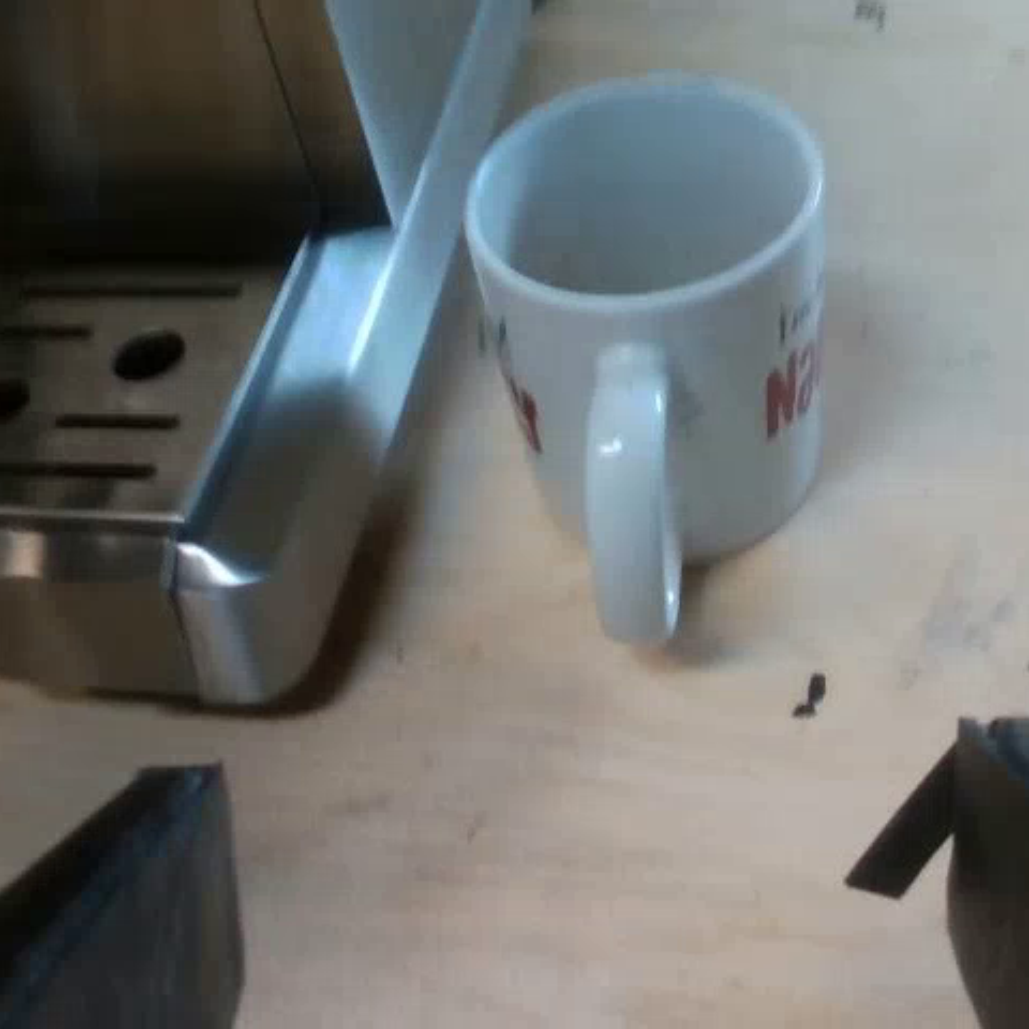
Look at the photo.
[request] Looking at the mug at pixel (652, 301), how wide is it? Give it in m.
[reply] 0.077 meters.
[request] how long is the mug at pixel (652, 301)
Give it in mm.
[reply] 137 millimeters.
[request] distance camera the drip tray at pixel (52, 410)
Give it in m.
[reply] 0.330 meters.
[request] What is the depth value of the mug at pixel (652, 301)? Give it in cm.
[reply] 27.3 centimeters.
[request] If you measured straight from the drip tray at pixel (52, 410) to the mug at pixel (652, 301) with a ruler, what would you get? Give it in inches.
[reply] 6.2 inches.
